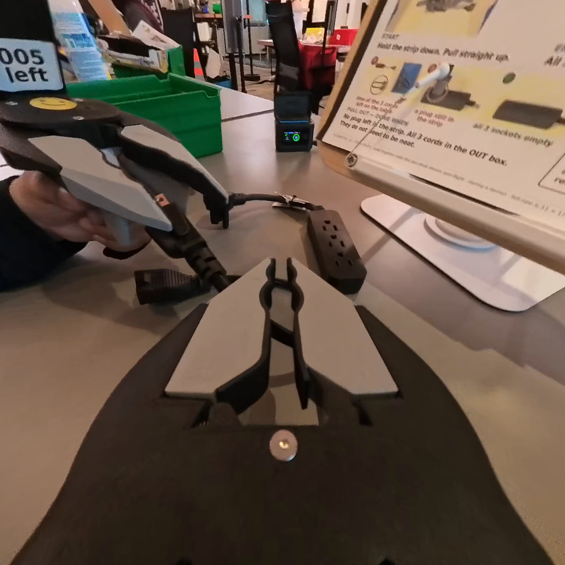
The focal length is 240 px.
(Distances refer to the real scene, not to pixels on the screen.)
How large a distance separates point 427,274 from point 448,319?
5.8 centimetres

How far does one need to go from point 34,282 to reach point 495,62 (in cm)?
45.1

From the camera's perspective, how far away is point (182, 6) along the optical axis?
292.8cm

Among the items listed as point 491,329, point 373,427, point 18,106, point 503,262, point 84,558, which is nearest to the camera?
point 84,558

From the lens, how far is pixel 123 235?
0.165m

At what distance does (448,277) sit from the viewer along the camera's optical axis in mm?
254

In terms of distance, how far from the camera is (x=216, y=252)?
0.916ft

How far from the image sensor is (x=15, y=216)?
0.209 meters

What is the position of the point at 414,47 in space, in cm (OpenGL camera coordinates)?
(11.4, 20.4, -20.6)

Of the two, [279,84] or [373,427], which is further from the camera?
[279,84]

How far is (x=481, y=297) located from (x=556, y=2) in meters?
0.211

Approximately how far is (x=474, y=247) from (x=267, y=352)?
31.0 cm

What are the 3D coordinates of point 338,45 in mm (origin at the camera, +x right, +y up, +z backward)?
(499, 2110, -2110)

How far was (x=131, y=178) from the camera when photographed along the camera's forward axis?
135 millimetres

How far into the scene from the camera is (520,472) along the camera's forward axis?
0.144m

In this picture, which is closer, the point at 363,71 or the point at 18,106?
the point at 18,106

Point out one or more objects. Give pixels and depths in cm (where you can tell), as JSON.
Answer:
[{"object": "table", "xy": [91, 351], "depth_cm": 19.6}, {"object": "black power strip", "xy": [336, 247], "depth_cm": 24.8}, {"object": "thin black cord", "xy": [282, 333]}, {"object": "green bin", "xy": [171, 110], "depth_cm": 38.3}]

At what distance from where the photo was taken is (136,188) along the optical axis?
0.427 feet
